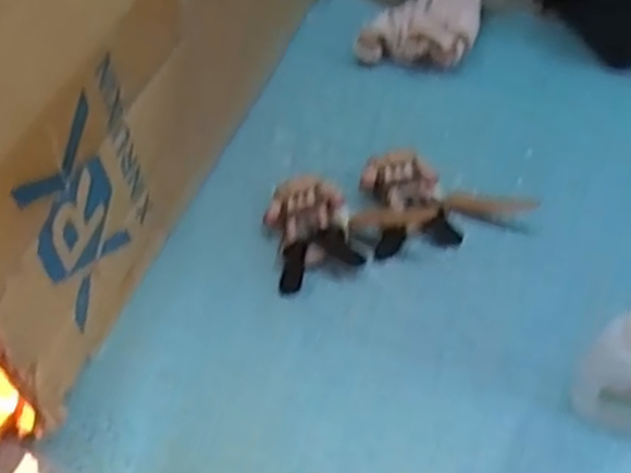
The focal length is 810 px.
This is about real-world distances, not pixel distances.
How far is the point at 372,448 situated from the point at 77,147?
15.5 centimetres

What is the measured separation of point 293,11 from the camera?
0.46 metres

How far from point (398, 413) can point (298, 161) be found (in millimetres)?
147

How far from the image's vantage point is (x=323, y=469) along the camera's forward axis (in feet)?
0.99

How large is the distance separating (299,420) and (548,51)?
0.26m

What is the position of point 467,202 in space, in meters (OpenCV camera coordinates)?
(0.071, -0.016, 0.376)

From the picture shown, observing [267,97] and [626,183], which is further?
[267,97]

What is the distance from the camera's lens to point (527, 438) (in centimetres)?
30.5

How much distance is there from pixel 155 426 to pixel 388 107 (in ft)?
0.68

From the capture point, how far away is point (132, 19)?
298mm

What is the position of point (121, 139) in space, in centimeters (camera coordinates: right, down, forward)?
(-7.6, -3.8, 31.6)

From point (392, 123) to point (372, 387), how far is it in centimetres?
15.5

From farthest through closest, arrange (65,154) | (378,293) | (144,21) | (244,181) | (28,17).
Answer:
(244,181), (378,293), (144,21), (65,154), (28,17)

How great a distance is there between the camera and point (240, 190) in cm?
39.5

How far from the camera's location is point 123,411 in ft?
1.06

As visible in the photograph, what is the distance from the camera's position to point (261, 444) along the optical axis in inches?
12.20

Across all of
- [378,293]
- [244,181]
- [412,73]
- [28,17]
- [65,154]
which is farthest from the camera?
[412,73]

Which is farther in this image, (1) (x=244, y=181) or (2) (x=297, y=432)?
(1) (x=244, y=181)

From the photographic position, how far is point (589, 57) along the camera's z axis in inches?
17.35

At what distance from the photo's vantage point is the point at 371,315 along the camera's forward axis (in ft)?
1.13

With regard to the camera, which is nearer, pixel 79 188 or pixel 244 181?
pixel 79 188

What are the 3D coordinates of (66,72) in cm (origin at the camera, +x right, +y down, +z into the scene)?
(-8.3, -5.5, 26.6)

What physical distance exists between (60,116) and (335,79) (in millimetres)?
203
